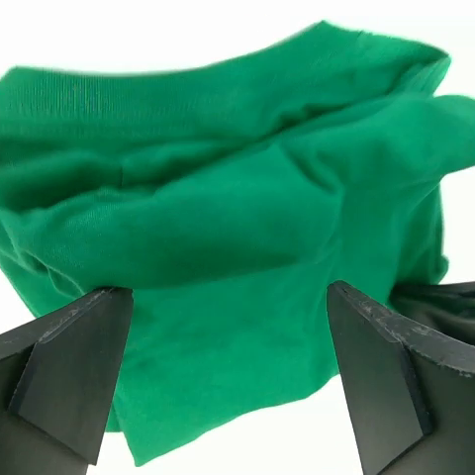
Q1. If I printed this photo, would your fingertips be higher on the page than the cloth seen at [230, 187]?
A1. No.

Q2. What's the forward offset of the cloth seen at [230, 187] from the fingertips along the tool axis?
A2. Approximately 0.032 metres.

